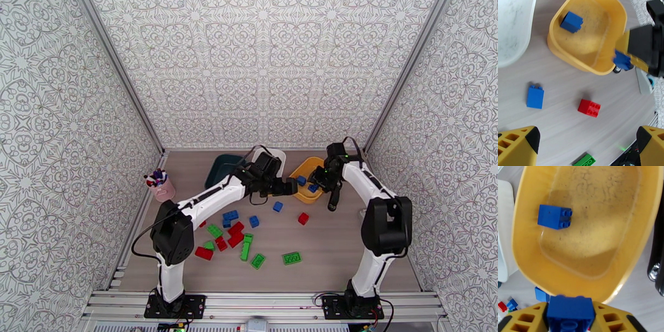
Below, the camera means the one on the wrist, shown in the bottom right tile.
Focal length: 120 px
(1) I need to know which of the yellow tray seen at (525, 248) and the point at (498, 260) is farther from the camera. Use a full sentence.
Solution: Between the yellow tray seen at (525, 248) and the point at (498, 260), the one lying at greater depth is the point at (498, 260).
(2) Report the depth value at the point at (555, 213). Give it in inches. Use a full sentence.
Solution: In camera coordinates, the point at (555, 213) has a depth of 6 in.
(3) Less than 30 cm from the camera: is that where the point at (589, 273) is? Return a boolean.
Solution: True
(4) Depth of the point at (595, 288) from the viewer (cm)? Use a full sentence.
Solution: The camera is separated from the point at (595, 288) by 16 cm.
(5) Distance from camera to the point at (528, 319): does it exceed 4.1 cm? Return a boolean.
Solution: True
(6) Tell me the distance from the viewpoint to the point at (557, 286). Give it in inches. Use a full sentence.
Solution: In this image, the depth of the point at (557, 286) is roughly 6 in.
